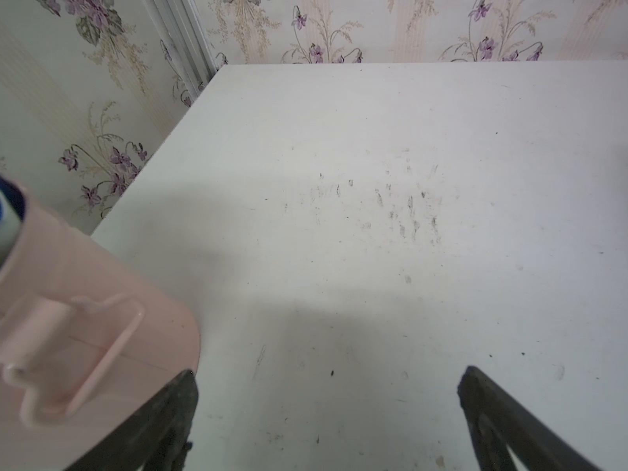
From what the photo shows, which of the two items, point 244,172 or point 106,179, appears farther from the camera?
point 106,179

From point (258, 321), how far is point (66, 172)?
0.272 m

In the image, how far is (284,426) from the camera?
0.147 meters

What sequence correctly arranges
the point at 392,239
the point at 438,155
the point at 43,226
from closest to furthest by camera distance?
the point at 43,226 < the point at 392,239 < the point at 438,155

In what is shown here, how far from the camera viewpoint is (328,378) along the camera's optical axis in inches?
6.15

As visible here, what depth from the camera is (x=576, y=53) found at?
1.019 ft

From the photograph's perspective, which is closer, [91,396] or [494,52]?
[91,396]

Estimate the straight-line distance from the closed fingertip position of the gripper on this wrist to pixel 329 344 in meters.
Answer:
0.072

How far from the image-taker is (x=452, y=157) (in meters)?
0.240

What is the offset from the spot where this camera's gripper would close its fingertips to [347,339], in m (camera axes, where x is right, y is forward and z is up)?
(0.015, 0.071, -0.012)

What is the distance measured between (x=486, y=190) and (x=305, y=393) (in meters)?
0.201

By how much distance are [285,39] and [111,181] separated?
0.289 meters

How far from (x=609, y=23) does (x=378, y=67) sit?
26.7 centimetres

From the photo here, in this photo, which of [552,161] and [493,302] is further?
[552,161]

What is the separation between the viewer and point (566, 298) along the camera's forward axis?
15.7 cm

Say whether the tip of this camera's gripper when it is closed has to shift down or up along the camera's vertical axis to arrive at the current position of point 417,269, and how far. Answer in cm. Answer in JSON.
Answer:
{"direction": "up", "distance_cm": 2.7}

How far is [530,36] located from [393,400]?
422mm

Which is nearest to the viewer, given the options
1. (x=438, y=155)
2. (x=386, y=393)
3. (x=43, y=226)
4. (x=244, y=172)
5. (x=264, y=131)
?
(x=43, y=226)

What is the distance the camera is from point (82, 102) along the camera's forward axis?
0.300 metres

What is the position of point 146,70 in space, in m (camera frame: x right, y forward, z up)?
(-0.224, 0.367, 0.208)

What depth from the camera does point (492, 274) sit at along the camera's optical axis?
173 mm

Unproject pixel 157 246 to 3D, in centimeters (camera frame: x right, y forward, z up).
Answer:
(-13.1, 23.3, -0.8)

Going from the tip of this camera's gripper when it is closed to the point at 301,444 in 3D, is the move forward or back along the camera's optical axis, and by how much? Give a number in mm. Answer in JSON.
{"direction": "forward", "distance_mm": 46}

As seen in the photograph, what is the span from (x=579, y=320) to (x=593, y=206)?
9.7 centimetres

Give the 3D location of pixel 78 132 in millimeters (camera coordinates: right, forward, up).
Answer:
(-252, 300, 104)

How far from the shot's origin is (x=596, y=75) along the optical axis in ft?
0.901

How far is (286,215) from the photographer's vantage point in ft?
0.759
